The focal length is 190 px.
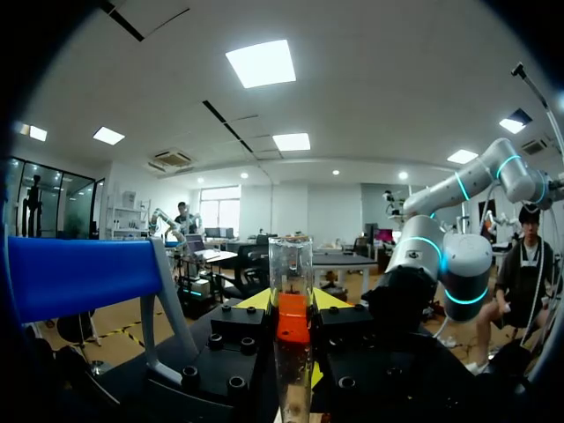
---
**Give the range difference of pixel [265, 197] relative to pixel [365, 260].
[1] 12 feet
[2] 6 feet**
1

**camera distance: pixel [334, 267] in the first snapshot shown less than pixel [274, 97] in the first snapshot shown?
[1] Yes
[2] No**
1

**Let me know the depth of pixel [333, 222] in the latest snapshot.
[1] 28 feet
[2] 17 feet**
2

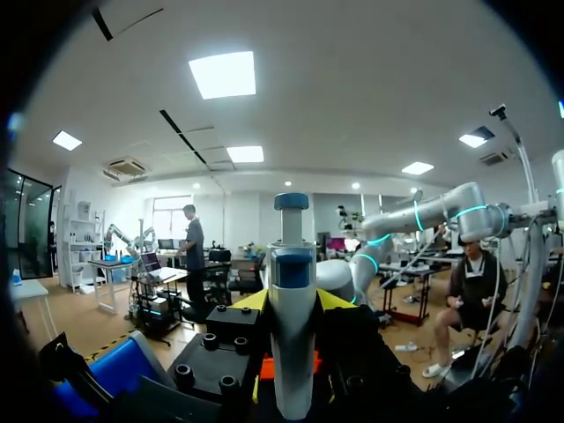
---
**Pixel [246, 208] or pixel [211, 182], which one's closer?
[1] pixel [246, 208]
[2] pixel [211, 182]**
2

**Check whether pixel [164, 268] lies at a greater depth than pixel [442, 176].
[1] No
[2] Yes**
1

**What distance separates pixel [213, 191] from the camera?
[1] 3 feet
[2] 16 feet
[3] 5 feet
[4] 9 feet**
2

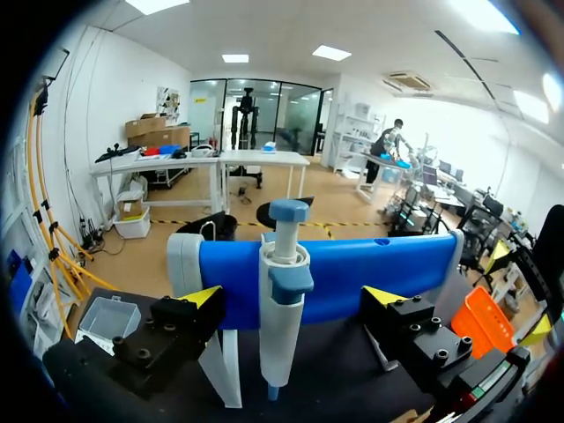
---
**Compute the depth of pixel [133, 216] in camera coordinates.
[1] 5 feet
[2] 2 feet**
1

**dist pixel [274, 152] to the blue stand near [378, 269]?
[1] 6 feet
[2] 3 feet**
1

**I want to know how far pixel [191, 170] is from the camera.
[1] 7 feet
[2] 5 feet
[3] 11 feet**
3

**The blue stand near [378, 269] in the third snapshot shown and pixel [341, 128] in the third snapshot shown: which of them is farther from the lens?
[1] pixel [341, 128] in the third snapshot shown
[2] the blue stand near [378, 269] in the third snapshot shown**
1

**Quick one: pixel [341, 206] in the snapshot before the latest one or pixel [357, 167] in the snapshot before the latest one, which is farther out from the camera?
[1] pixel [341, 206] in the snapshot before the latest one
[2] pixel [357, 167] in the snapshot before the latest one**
2

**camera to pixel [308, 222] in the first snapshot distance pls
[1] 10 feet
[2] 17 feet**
2

